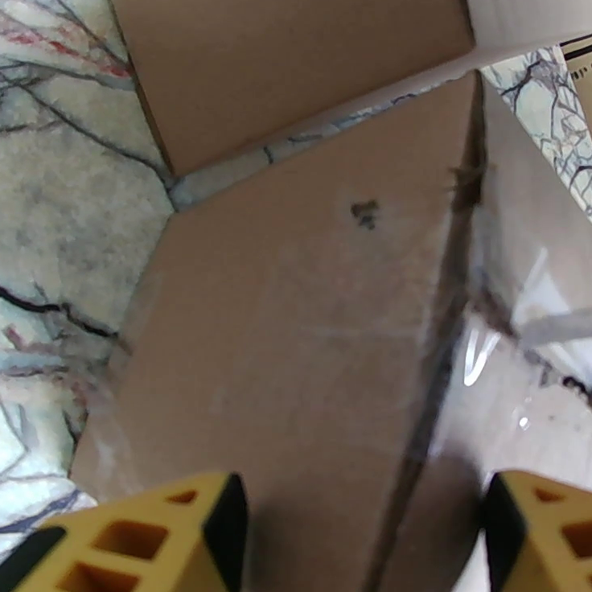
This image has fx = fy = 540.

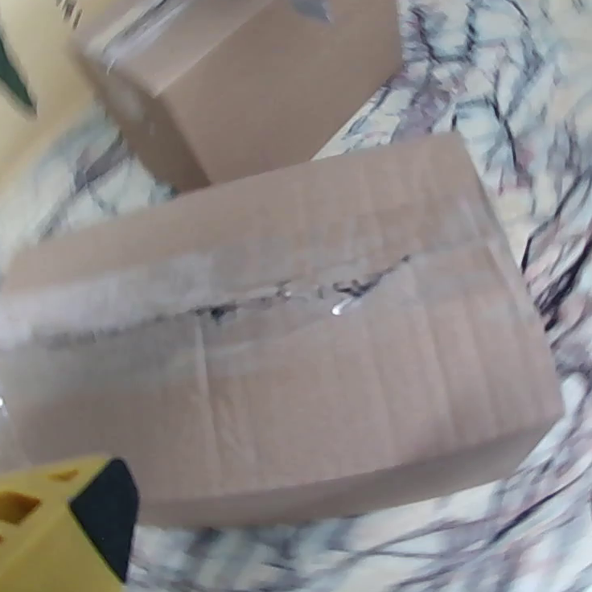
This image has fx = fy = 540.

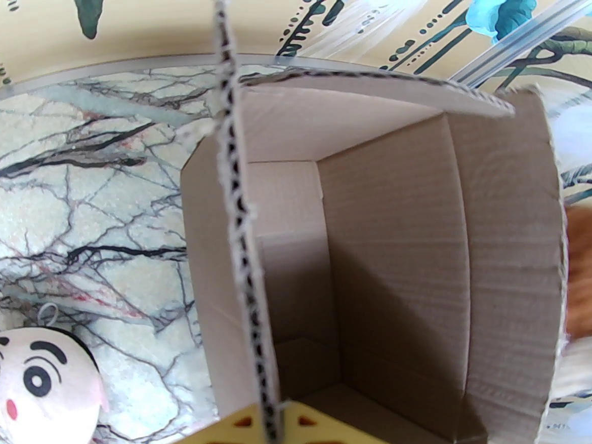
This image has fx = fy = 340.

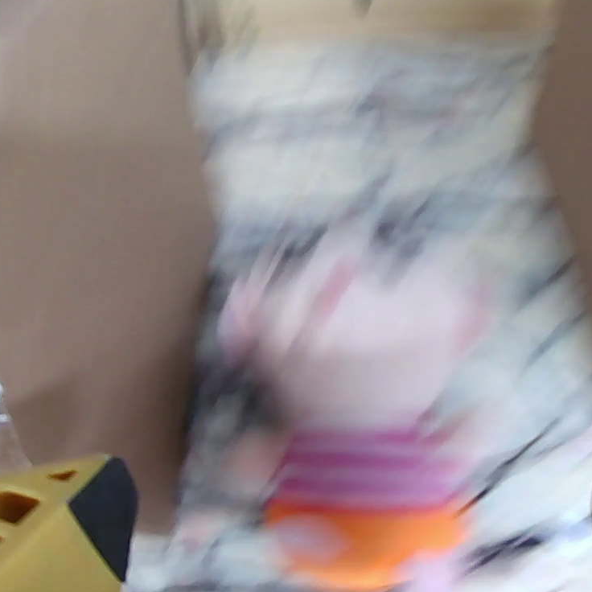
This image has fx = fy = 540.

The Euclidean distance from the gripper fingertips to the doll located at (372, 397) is 0.113m.
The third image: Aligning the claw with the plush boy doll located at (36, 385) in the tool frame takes 0.146m to the left and 0.068m down.
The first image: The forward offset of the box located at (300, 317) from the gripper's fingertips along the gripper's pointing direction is 0.040m.
